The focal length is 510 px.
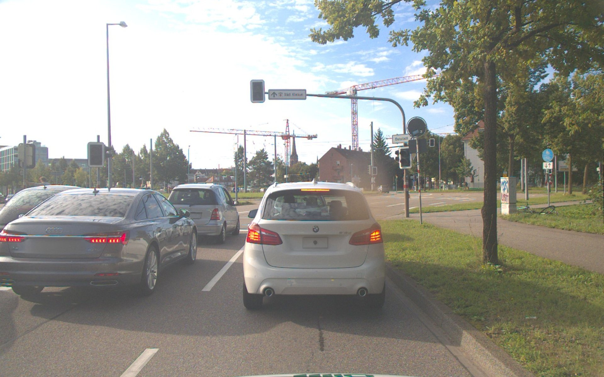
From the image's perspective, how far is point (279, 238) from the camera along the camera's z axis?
19.1ft

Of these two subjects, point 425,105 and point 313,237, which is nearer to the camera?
point 313,237

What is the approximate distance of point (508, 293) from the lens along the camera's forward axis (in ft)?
20.8

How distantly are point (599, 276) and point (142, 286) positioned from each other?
6.40 meters

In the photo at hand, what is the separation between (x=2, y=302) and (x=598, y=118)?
1225cm

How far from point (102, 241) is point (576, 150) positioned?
39.1 m

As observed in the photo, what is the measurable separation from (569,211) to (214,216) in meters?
15.3

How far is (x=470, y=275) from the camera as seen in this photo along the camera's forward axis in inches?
297

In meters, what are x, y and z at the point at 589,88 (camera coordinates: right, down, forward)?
(6.65, -2.19, 11.95)

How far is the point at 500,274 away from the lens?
24.6 ft

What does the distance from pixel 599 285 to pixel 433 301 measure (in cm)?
245

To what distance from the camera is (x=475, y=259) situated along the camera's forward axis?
8.41 meters

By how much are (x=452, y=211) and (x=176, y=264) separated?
18.8 meters

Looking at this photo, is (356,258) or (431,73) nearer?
(356,258)

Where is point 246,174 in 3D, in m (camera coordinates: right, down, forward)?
(-8.38, -1.40, 70.60)

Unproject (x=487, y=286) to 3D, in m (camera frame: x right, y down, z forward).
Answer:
(2.42, 1.29, 6.79)

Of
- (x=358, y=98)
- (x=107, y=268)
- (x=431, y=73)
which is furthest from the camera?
(x=358, y=98)

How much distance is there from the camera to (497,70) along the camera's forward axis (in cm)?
985

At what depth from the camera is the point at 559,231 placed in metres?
13.7

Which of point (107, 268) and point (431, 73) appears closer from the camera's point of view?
point (107, 268)

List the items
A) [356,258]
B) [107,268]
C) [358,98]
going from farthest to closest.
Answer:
[358,98]
[107,268]
[356,258]

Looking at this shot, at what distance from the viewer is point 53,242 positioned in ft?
20.7

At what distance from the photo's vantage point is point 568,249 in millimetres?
10298
